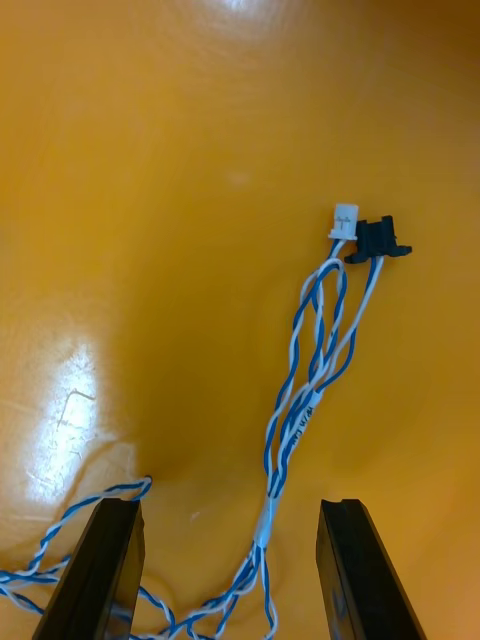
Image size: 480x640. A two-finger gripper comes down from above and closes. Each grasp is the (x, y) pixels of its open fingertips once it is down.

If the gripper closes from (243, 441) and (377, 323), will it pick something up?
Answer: No

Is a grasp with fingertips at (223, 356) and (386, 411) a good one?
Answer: Yes

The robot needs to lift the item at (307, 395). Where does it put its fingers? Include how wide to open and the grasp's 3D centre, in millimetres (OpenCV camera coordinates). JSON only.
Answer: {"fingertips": [[263, 375], [348, 396]], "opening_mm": 25, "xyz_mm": [21, 18, 108]}

